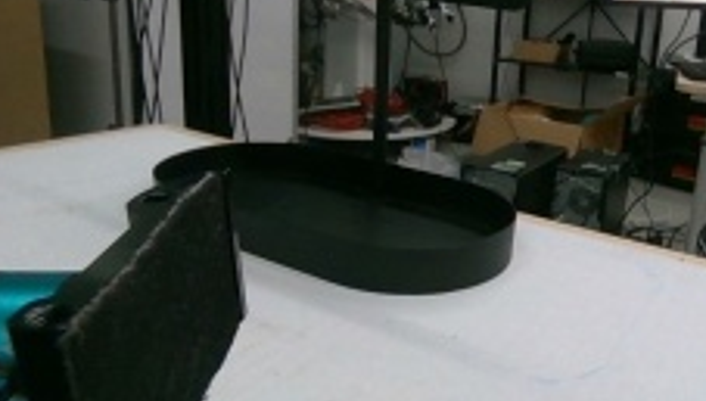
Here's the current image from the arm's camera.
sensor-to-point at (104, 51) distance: 228 cm
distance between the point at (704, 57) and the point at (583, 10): 158 cm
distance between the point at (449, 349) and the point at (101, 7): 218 cm
